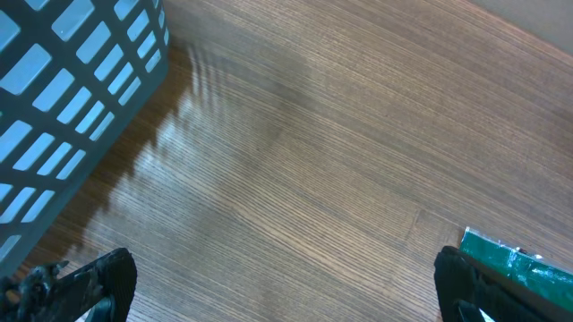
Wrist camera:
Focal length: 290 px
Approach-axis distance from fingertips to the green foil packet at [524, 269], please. Measured along the approach axis, the fingertips are short of the green foil packet at [524, 269] by 141 mm.
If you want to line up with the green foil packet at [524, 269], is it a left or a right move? To center on the green foil packet at [524, 269], the arm must translate right.
